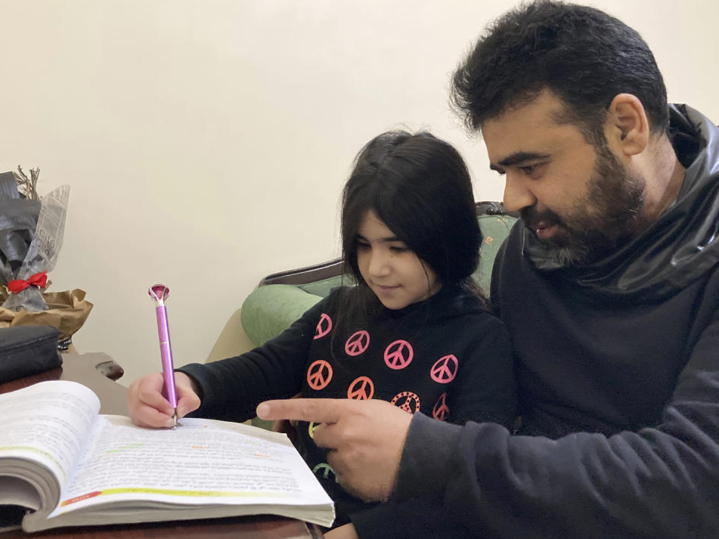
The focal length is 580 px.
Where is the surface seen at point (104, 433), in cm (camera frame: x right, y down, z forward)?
(-28, 18, 65)

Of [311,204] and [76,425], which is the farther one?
[311,204]

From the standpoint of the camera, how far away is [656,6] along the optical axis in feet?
8.33

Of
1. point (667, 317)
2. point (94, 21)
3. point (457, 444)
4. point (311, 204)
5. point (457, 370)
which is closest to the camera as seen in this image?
point (457, 444)

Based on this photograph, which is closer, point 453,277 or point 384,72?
point 453,277

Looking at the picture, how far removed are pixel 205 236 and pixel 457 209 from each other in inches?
46.0

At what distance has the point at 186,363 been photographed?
78.1 inches

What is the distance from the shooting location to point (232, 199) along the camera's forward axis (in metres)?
1.95

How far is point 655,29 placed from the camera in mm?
2551

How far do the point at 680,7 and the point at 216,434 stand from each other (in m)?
2.86

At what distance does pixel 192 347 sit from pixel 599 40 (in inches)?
61.5

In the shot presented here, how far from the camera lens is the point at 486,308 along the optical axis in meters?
0.98

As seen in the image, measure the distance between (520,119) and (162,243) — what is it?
136cm

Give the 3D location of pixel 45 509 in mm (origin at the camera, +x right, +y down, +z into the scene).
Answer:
(-240, 185, 456)

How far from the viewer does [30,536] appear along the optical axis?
452 millimetres

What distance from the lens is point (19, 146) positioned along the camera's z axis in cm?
170

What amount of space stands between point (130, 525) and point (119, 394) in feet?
1.61

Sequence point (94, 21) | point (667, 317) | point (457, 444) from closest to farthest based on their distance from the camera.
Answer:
point (457, 444) → point (667, 317) → point (94, 21)

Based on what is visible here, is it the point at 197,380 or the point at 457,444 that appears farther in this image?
the point at 197,380

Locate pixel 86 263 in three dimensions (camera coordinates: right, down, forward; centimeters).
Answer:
(-82, -2, 180)

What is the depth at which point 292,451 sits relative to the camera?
25.5 inches

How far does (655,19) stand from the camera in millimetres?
2542

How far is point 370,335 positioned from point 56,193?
1055 mm
